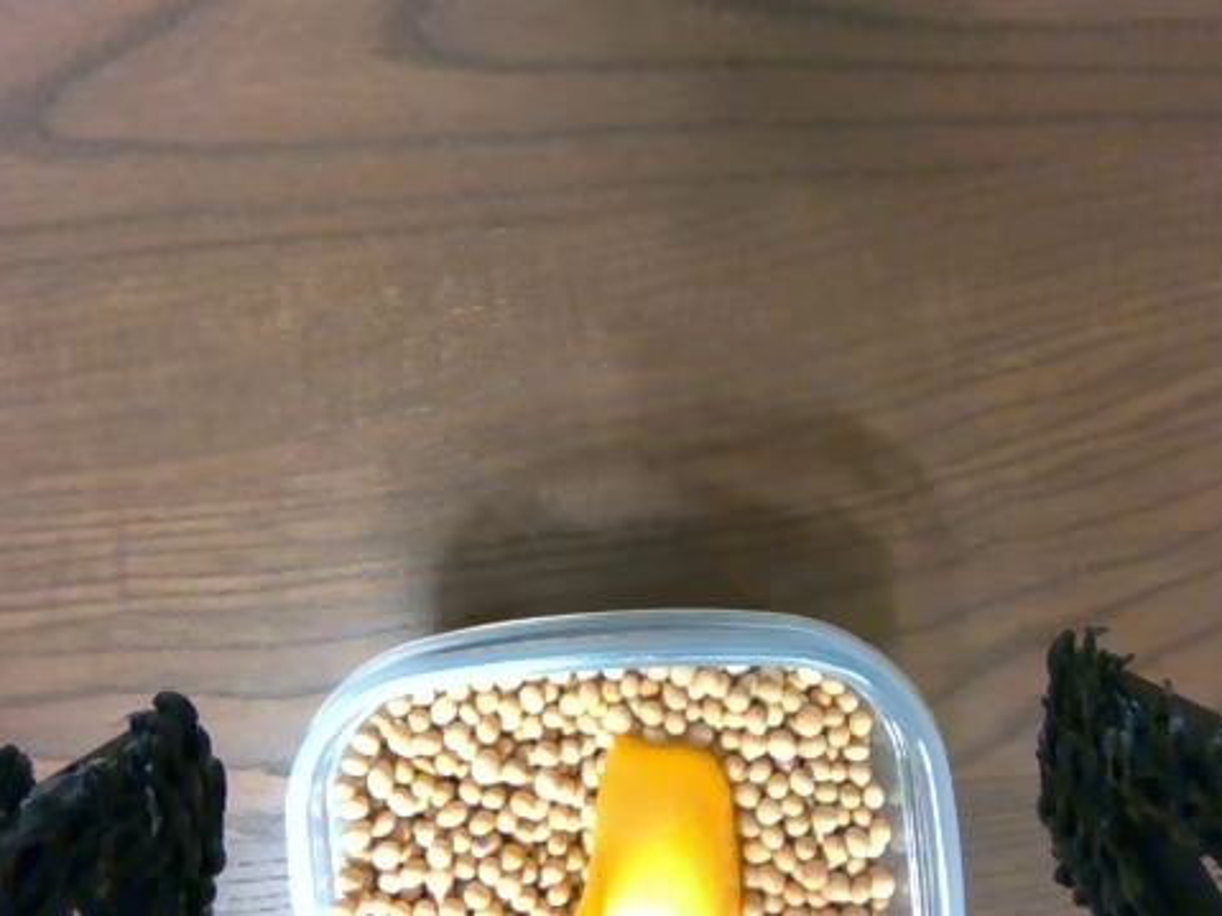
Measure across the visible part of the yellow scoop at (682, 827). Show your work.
Real span ≈ 3.3 cm
Edge pixels: (595, 827), (733, 827)
Span in pixels = 733 - 595 = 138 px
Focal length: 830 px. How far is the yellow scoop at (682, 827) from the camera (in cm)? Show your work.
Distance = focal length * real span / span in pixels = 830 * 3.3 / 138 = 19.8 cm
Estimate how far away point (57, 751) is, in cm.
28.1
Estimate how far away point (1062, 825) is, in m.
0.08
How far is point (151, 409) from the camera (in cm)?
27.5
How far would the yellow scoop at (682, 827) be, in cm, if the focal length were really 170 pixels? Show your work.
Distance = focal length * real span / span in pixels = 170 * 3.3 / 138 = 4.1 cm
